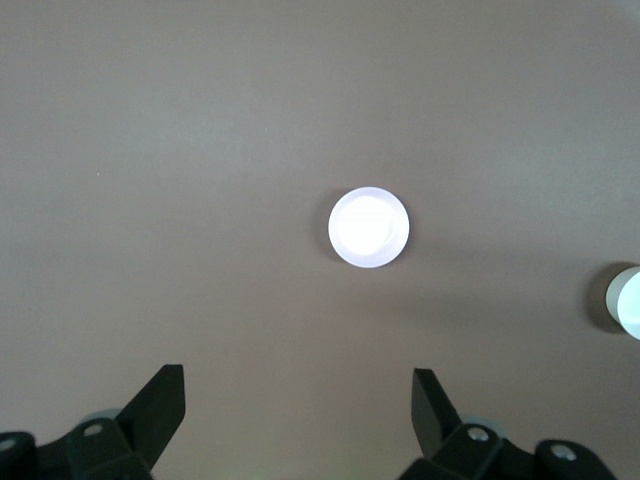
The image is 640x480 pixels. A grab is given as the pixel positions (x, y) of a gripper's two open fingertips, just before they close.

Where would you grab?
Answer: [[366, 271], [369, 242]]

